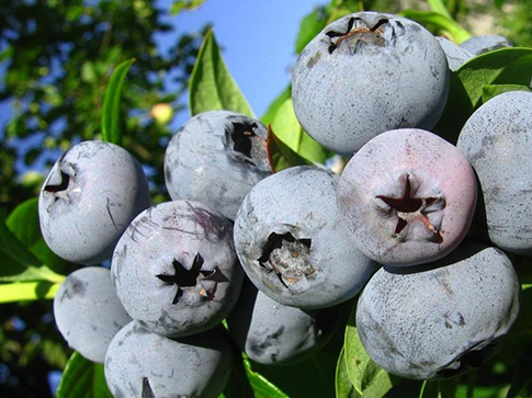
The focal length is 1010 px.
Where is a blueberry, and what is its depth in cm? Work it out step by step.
Position in the image: (438, 311)
Endpoints: (363, 345), (516, 277)
Size in pixels = √((516 - 363)² + (345 - 277)²) = 167 px
Actual size ≈ 1.7 cm
Depth = focal length · actual size / size in pixels = 1010 · 1.7 / 167 = 10.3 cm
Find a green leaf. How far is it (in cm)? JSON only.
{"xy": [482, 77], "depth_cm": 11.4}
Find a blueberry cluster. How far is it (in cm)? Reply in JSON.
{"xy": [338, 218], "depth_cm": 10.8}
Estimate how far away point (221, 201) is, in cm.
12.3
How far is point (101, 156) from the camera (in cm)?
12.7
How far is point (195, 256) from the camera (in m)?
0.11
